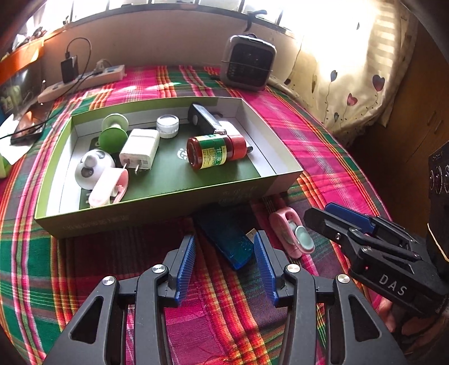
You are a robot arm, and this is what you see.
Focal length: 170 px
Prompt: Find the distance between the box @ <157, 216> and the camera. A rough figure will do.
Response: In this image, the depth of the box @ <157, 216> is roughly 12 cm.

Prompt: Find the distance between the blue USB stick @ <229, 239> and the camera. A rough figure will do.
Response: In this image, the depth of the blue USB stick @ <229, 239> is roughly 12 cm.

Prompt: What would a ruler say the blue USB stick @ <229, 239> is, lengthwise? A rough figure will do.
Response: The actual length of the blue USB stick @ <229, 239> is close to 5 cm.

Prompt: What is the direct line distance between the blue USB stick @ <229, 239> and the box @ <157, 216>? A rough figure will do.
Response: A string stretched from the blue USB stick @ <229, 239> to the box @ <157, 216> would measure 6 cm.

